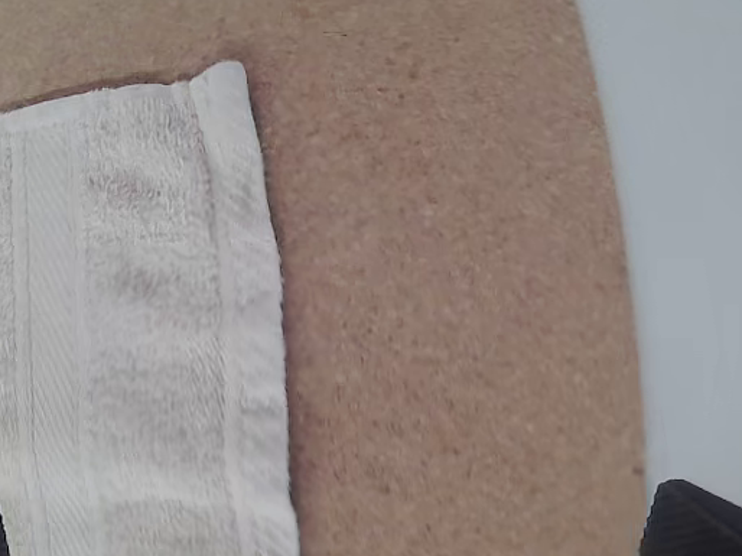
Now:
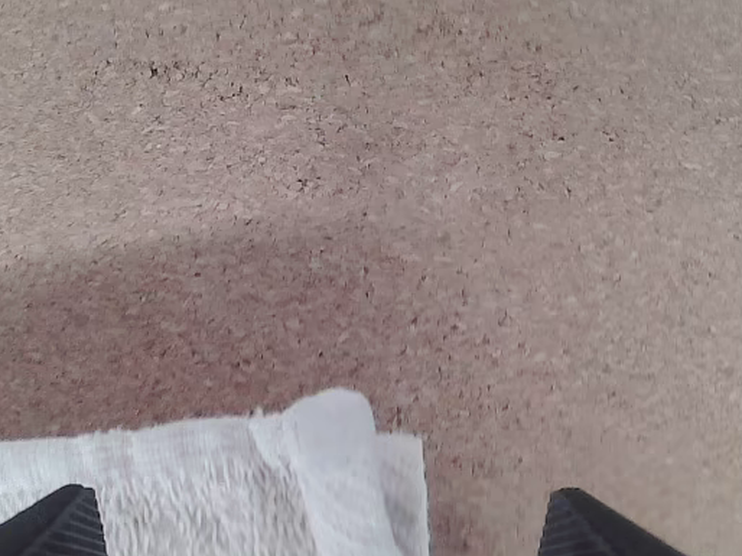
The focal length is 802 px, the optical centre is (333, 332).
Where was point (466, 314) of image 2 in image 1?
[378, 321]
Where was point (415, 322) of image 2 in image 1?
[346, 327]
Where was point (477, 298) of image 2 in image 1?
[385, 311]
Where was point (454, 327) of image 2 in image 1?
[371, 329]
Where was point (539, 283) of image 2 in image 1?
[425, 301]
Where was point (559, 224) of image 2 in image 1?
[437, 263]
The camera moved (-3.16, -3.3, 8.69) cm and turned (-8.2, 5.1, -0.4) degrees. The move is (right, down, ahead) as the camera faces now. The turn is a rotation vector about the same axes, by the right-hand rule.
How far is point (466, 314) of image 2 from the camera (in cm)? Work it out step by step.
Match in image 1: (378, 321)
Lens distortion: small
Without the rotation = (378, 321) rotated by (8.2, -5.1, 0.4) degrees = (307, 205)
Shift in x = 307 - 466 = -159 px
Pixels from centre = 307 - 333 = -26 px
Depth = (focal length × move right - pixels from centre × move ahead) / shift = (802 × (-3.16) - (-26) × 8.69) / (-159) = (-2534.32 - (-225.94)) / (-159) = -2308.38 / (-159) = 14.5 cm
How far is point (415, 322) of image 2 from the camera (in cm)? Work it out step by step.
Match in image 1: (346, 327)
Lens distortion: small
Without the rotation = (346, 327) rotated by (8.2, -5.1, 0.4) degrees = (275, 211)
Shift in x = 275 - 415 = -140 px
Pixels from centre = 275 - 333 = -58 px
Depth = (focal length × move right - pixels from centre × move ahead) / shift = (802 × (-3.16) - (-58) × 8.69) / (-140) = (-2534.32 - (-504.02)) / (-140) = -2030.3 / (-140) = 14.5 cm
